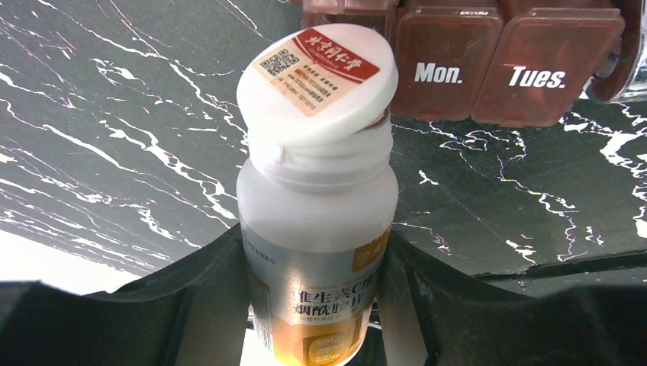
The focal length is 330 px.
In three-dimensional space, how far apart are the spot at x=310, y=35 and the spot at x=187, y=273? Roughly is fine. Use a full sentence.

The spot at x=310, y=35 and the spot at x=187, y=273 sit about 7 centimetres from each other.

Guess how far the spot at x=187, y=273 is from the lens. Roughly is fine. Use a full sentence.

The picture puts the spot at x=187, y=273 at a depth of 8 centimetres.

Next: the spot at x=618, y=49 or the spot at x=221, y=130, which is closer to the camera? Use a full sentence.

For the spot at x=618, y=49 versus the spot at x=221, y=130, closer to the camera is the spot at x=618, y=49.

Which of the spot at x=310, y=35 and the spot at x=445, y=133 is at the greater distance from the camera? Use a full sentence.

Of the spot at x=310, y=35 and the spot at x=445, y=133, the one farther from the camera is the spot at x=445, y=133.

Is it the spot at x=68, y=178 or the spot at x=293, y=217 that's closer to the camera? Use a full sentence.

Comparing the spot at x=68, y=178 with the spot at x=293, y=217, the nearer to the camera is the spot at x=293, y=217.

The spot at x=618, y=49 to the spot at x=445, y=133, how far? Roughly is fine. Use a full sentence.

The Euclidean distance from the spot at x=618, y=49 to the spot at x=445, y=133 measures 7 centimetres.

